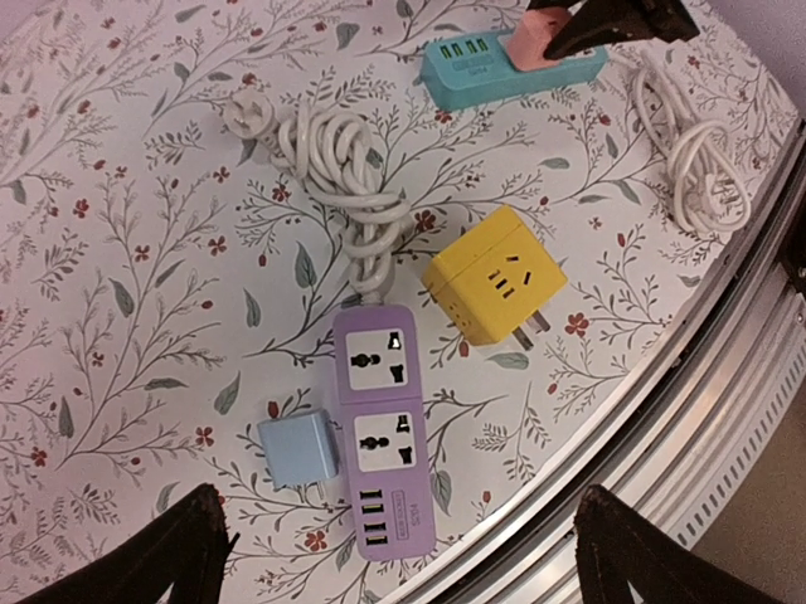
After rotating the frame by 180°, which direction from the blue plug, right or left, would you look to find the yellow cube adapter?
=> left
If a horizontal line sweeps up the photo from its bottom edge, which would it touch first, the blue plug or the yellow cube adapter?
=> the blue plug
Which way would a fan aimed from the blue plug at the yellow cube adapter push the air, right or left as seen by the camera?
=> right
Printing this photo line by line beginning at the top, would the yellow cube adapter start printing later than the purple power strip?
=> no
